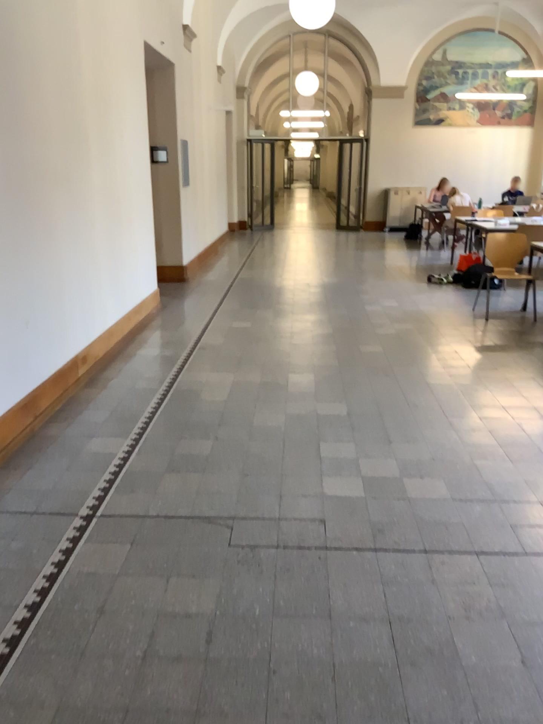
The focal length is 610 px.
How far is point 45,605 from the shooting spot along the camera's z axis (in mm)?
2146

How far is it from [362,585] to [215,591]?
54cm

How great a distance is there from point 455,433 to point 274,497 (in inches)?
51.1

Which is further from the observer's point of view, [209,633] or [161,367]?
[161,367]

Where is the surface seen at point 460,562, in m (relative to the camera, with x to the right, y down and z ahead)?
(0.75, 0.82, 2.39)

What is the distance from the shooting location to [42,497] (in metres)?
2.84

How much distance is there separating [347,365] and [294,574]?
2600 millimetres

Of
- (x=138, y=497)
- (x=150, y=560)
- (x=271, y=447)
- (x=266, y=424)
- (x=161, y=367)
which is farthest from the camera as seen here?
(x=161, y=367)

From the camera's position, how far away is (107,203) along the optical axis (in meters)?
4.97

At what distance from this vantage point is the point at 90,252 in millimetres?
4516

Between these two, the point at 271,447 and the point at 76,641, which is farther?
the point at 271,447

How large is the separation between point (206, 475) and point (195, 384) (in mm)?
1321

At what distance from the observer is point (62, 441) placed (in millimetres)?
3438

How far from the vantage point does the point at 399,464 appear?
10.5 ft

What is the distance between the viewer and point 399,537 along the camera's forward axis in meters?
2.55

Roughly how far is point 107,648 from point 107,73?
4.53 metres

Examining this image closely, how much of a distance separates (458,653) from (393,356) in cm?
316

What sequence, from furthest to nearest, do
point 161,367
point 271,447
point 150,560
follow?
point 161,367 > point 271,447 > point 150,560

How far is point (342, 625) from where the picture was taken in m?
2.06

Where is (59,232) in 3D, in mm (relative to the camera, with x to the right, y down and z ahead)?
(-1360, -787, 3918)

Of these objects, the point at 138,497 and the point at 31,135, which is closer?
the point at 138,497

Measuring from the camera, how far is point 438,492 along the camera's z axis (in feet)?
9.53

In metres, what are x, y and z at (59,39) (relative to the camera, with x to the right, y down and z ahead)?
(-1.35, -2.02, 3.90)
